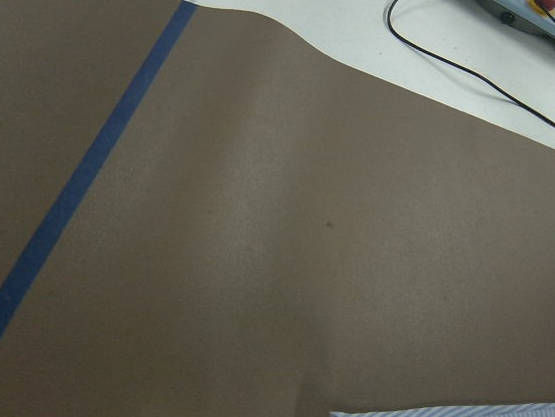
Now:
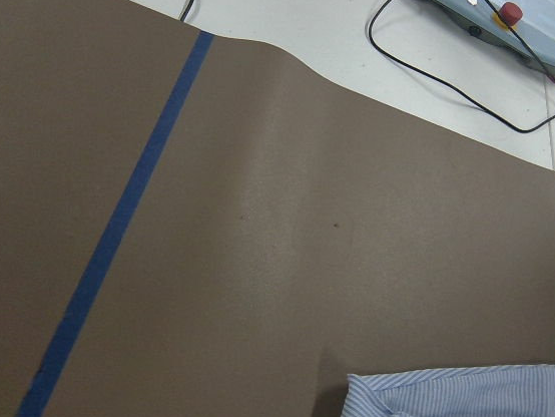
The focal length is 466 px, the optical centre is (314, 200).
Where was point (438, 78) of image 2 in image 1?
[465, 68]
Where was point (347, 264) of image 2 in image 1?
[340, 271]
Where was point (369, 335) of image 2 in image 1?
[364, 360]
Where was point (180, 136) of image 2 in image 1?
[146, 116]
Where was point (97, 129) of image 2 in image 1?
[46, 106]
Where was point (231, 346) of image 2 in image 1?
[186, 370]
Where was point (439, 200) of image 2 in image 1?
[458, 198]
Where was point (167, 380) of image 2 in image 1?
[99, 412]
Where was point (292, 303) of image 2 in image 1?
[267, 318]
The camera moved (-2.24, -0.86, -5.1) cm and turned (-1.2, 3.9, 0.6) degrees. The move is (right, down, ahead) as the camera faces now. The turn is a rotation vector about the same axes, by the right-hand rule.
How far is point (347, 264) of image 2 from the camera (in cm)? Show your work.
Match in image 1: (340, 271)
Lens distortion: small
With the camera's turn undone = (340, 271) rotated by (1.2, -3.9, -0.6) degrees = (309, 261)
Disparity in x = 309 - 347 = -38 px
Pixels from centre = 309 - 314 = -5 px
Depth = (focal length * move right - pixels from centre * move ahead) / disparity = (466 * (-2.24) - (-5) * (-5.1)) / (-38) = (-1043.84 - 25.5) / (-38) = -1069.34 / (-38) = 28.1 cm
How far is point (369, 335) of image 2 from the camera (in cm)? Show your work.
Match in image 1: (364, 360)
Lens distortion: small
With the camera's turn undone = (364, 360) rotated by (1.2, -3.9, -0.6) degrees = (333, 348)
Disparity in x = 333 - 369 = -36 px
Pixels from centre = 333 - 314 = 19 px
Depth = (focal length * move right - pixels from centre * move ahead) / disparity = (466 * (-2.24) - 19 * (-5.1)) / (-36) = (-1043.84 - (-96.9)) / (-36) = -946.94 / (-36) = 26.3 cm
